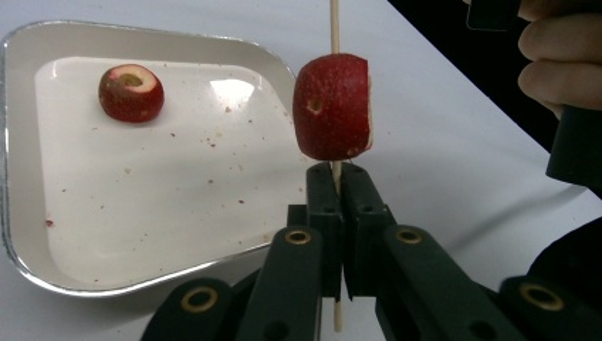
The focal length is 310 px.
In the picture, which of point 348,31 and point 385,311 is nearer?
point 385,311

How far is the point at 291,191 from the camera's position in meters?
0.171

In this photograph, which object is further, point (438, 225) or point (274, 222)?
point (438, 225)

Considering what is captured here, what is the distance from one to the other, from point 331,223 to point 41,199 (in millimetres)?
117

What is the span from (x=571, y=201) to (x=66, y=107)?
1.401 feet

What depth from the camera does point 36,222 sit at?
0.363 ft

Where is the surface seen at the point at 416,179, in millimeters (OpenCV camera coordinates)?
(86, 7, 230)

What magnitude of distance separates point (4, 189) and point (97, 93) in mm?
76

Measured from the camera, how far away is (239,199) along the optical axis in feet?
0.505

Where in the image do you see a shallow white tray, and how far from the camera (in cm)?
(20, 213), 10.3 cm

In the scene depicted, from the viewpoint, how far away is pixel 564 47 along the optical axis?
0.342ft

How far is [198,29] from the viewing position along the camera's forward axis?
0.238 meters

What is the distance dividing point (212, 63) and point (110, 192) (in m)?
0.119

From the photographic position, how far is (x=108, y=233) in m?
0.121

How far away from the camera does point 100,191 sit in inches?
5.10

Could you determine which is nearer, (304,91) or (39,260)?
(304,91)

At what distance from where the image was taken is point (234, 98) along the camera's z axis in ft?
0.656

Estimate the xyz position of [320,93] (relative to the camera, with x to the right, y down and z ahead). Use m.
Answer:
(0.005, -0.019, 0.074)
